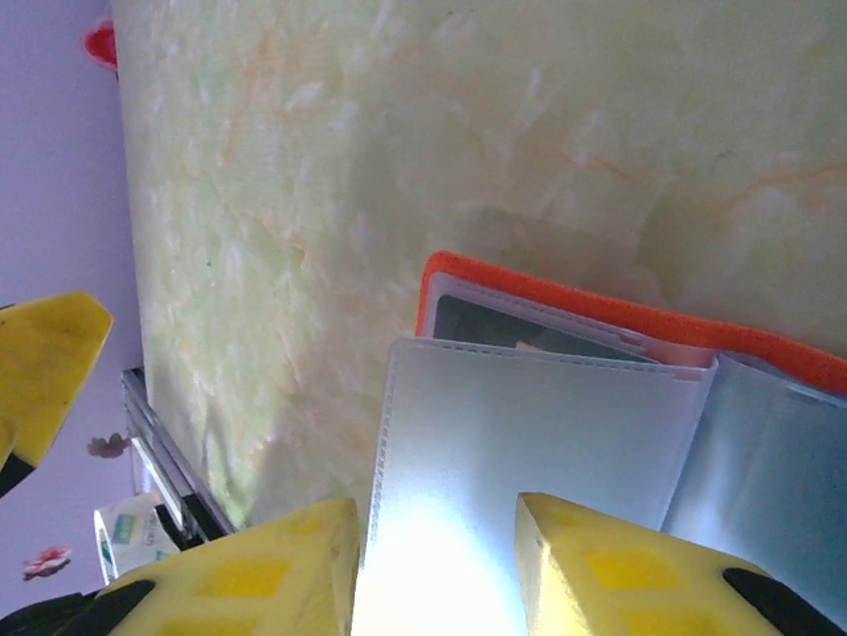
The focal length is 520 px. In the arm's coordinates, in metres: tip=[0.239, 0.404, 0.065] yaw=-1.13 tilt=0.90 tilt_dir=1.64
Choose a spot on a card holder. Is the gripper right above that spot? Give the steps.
Card holder: pixel (622, 318)
Going straight down, the gripper lands at: (517, 482)
Offset right in the picture ≈ 0.011 m
Offset up in the picture ≈ 0.032 m
Picture right, in the arm's axes = (cos(yaw), sin(yaw)) = (cos(-1.13), sin(-1.13)) = (0.427, -0.904)
Picture up, in the arm's axes = (-sin(yaw), cos(yaw)) = (0.904, 0.427)
Move = offset right · picture right + offset up · picture up = 0.011 · (0.427, -0.904) + 0.032 · (0.904, 0.427) = (0.034, 0.004) m
Goal = tip + move = (0.239, 0.404) + (0.034, 0.004) = (0.273, 0.408) m
Length of the move = √(0.034² + 0.004²) = 0.034 m
Lined up (within 0.02 m)? 0.034 ≥ 0.02, so no
